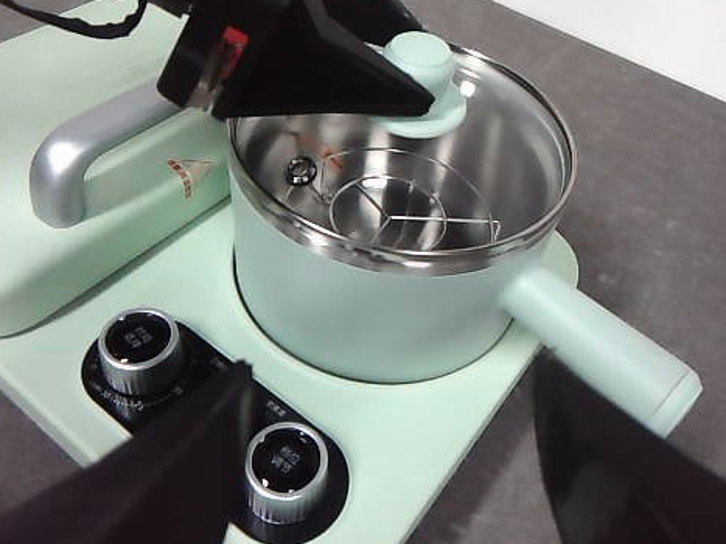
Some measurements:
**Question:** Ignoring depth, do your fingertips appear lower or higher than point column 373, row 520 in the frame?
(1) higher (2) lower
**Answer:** (1) higher

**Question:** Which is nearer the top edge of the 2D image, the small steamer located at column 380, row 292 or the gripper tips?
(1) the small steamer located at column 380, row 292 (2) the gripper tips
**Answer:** (1) the small steamer located at column 380, row 292

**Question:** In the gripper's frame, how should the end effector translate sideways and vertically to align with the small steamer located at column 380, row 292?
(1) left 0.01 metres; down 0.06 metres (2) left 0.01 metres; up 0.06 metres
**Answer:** (1) left 0.01 metres; down 0.06 metres

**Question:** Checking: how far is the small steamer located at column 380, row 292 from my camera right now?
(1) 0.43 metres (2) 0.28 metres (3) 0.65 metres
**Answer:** (2) 0.28 metres

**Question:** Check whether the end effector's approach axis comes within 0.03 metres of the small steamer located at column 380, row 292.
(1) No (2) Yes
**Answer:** (1) No

